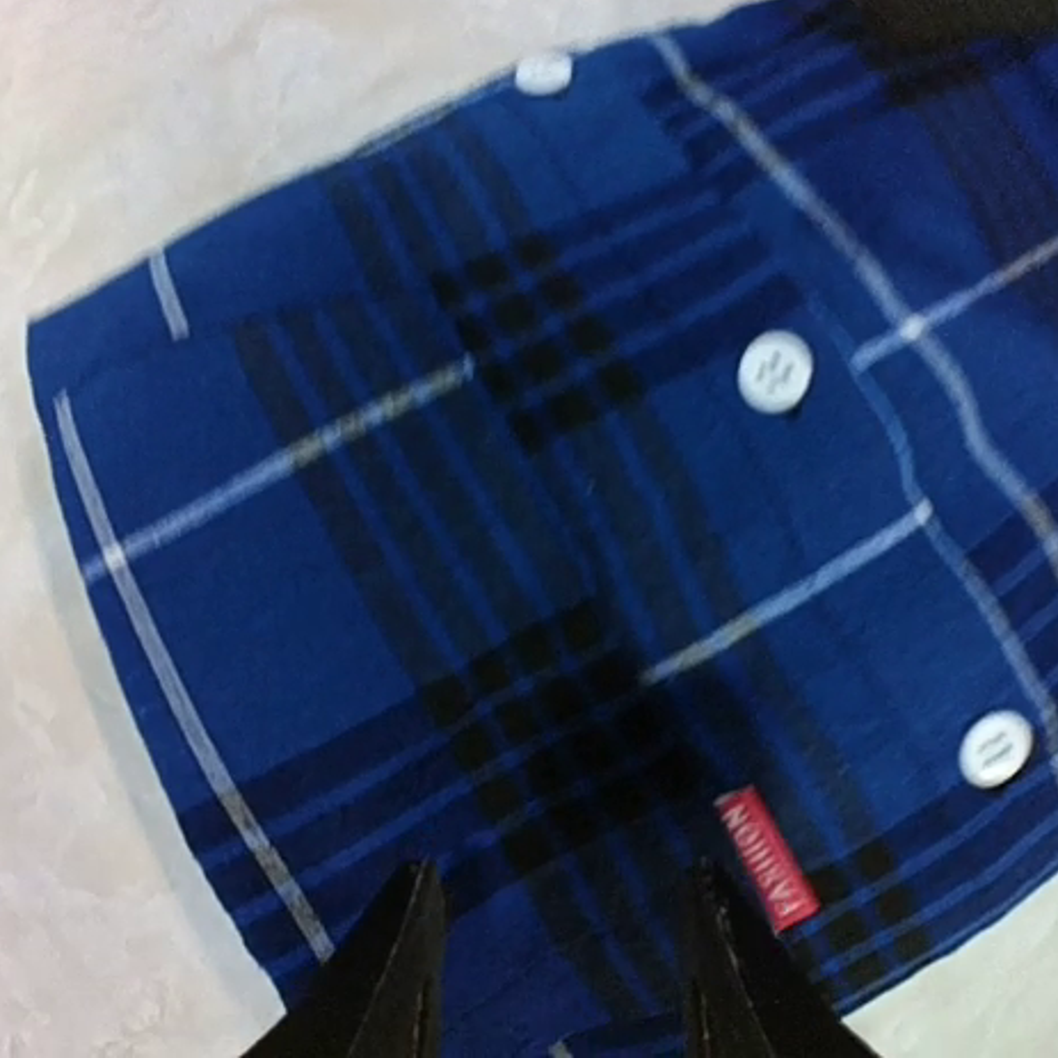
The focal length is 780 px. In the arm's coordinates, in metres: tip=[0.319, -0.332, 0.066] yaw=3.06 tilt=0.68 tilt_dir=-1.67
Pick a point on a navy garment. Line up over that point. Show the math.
Navy garment: at (465, 579)
Spot straight below the gripper: (559, 860)
Offset right in the picture ≈ -0.016 m
Offset up in the picture ≈ 0.047 m
Picture right, in the arm's axes = (cos(yaw), sin(yaw)) = (cos(3.06), sin(3.06)) = (-0.997, 0.082)
Picture up, in the arm's axes = (-sin(yaw), cos(yaw)) = (-0.082, -0.997)
Move = offset right · picture right + offset up · picture up = -0.016 · (-0.997, 0.082) + 0.047 · (-0.082, -0.997) = (0.012, -0.048) m
New position = tip + move = (0.319, -0.332) + (0.012, -0.048) = (0.331, -0.380) m
Distance to move = √(0.012² + (-0.048)²) = 0.049 m
Already lined up (within 0.02 m)? 0.049 ≥ 0.02, so no
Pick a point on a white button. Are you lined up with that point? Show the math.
White button: at (775, 373)
Spot straight below the gripper: (559, 860)
Offset right in the picture ≈ 0.037 m
Offset up in the picture ≈ 0.082 m
Picture right, in the arm's axes = (cos(yaw), sin(yaw)) = (cos(3.06), sin(3.06)) = (-0.997, 0.082)
Picture up, in the arm's axes = (-sin(yaw), cos(yaw)) = (-0.082, -0.997)
Move = offset right · picture right + offset up · picture up = 0.037 · (-0.997, 0.082) + 0.082 · (-0.082, -0.997) = (-0.044, -0.079) m
New position = tip + move = (0.319, -0.332) + (-0.044, -0.079) = (0.275, -0.411) m
Distance to move = √((-0.044)² + (-0.079)²) = 0.090 m
Lined up (within 0.02 m)? 0.090 ≥ 0.02, so no
